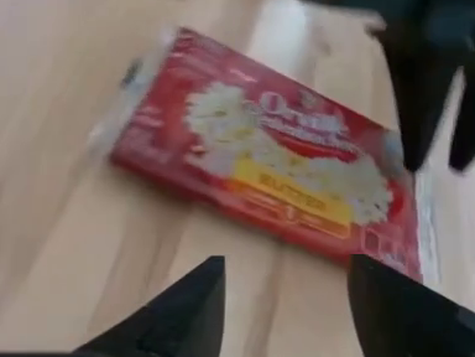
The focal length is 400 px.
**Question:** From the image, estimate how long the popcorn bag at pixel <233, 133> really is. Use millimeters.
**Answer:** It comes to about 167 mm.

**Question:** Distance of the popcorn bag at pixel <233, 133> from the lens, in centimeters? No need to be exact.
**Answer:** The camera is 19 cm from the popcorn bag at pixel <233, 133>.

